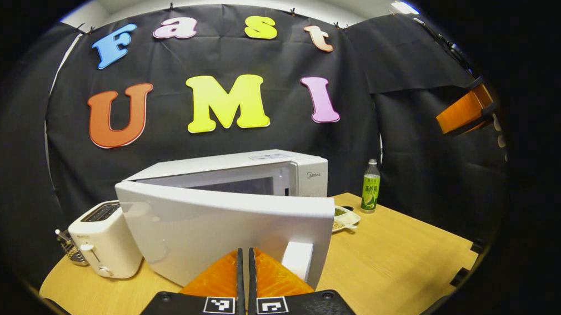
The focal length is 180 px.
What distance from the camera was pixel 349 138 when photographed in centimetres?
85.6

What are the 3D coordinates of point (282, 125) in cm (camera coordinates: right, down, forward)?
(1.2, -16.2, 78.2)

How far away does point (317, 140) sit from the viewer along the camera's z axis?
82.7cm

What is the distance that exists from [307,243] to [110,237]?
341 millimetres

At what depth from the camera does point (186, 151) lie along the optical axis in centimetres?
60.5

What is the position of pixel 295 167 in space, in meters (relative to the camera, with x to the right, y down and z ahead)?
(0.027, 0.021, 0.319)

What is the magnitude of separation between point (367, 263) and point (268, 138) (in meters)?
0.637

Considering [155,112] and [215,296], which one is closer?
[215,296]

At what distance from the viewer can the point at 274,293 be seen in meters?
0.070

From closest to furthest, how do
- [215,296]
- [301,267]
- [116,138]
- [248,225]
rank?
[215,296] → [301,267] → [248,225] → [116,138]

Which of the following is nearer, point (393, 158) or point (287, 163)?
point (287, 163)

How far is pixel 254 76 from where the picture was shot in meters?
0.736

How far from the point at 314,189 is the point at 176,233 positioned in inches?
10.18

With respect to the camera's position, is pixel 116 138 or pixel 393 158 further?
pixel 393 158

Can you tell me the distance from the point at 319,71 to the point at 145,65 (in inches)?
33.06

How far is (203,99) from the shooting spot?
0.637 meters

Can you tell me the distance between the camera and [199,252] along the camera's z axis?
155mm

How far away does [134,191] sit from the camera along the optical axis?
0.162m

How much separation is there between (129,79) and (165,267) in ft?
2.582

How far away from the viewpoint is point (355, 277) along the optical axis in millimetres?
248

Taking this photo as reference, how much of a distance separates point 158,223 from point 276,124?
0.677m

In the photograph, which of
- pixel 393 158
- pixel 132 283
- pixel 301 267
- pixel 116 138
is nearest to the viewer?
pixel 301 267

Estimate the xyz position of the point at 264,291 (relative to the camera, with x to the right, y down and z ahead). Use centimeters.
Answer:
(-0.5, 8.2, 7.0)
